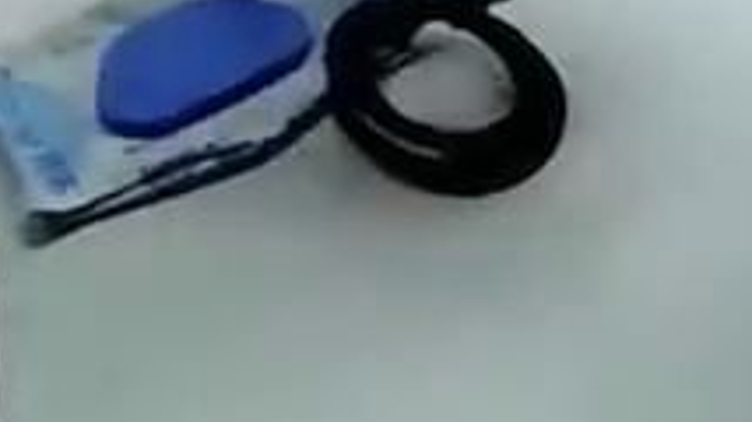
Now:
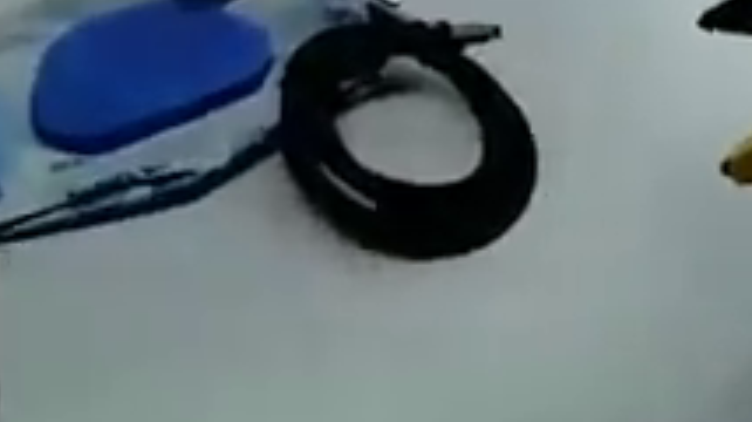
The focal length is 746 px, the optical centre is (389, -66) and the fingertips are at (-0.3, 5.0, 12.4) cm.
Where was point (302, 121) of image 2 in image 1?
[348, 87]
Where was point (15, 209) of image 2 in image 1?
[93, 192]
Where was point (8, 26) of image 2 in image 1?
[68, 32]
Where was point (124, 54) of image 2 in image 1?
[176, 47]
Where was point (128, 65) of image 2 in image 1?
[181, 56]
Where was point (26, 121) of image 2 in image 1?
[93, 115]
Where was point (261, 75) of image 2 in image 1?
[304, 51]
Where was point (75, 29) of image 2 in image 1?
[129, 30]
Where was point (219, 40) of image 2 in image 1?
[261, 25]
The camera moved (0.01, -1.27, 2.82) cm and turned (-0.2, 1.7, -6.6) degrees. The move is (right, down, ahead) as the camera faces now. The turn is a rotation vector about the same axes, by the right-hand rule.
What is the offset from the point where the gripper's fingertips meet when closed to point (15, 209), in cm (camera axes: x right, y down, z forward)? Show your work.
Match in image 1: (93, 192)
Lens distortion: too large to triangulate
Depth ~ 22.8 cm
Right of the camera ~ -13.3 cm
Down from the camera ~ 9.8 cm
From the fingertips = (right, down, depth) - fingertips = (-13.3, 9.8, 22.8) - (-0.3, 5.0, 12.4) = (-13.0, 4.8, 10.4) cm
Between the fingers? no
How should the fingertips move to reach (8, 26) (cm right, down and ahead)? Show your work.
Match in image 1: (68, 32)
Lens distortion: too large to triangulate
Depth ~ 31.1 cm
Right of the camera ~ -17.7 cm
Down from the camera ~ 4.3 cm
From the fingertips = (right, down, depth) - fingertips = (-17.7, 4.3, 31.1) - (-0.3, 5.0, 12.4) = (-17.4, -0.7, 18.7) cm
Between the fingers? no
